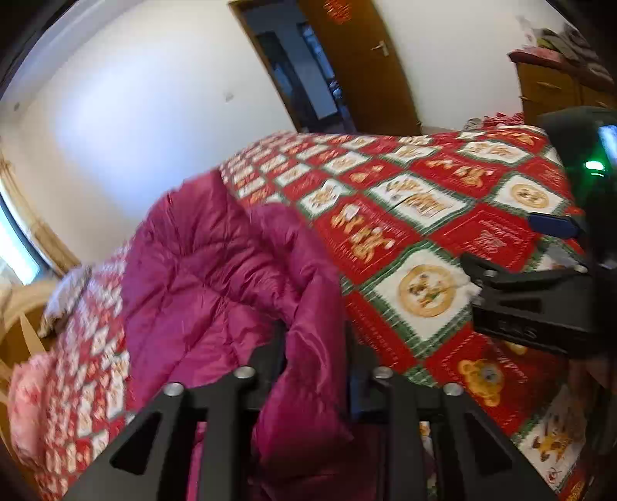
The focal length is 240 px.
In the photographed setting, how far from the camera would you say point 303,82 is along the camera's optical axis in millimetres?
2740

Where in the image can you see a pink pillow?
[31, 405]

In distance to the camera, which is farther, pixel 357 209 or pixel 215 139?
pixel 215 139

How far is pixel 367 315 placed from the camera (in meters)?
0.212

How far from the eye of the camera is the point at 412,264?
22.9 cm

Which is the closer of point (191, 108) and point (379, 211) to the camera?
point (379, 211)

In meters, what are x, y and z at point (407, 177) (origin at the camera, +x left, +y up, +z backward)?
(-0.158, 0.143, -0.350)

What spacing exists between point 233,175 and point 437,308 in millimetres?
870

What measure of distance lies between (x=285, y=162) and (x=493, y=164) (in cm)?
56.1

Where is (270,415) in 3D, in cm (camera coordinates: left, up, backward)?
(1.4, -5.0, -6.6)

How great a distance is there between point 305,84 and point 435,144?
3396 mm

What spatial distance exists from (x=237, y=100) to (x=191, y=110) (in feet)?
1.294

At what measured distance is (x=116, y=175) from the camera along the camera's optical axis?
4.577 feet

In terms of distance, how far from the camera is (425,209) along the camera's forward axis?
27.9 cm

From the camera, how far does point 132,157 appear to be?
139.8 centimetres

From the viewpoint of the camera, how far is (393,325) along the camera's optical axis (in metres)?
0.194

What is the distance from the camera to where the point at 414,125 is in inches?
58.92

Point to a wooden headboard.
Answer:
(16,320)

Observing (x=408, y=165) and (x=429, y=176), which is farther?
(x=408, y=165)
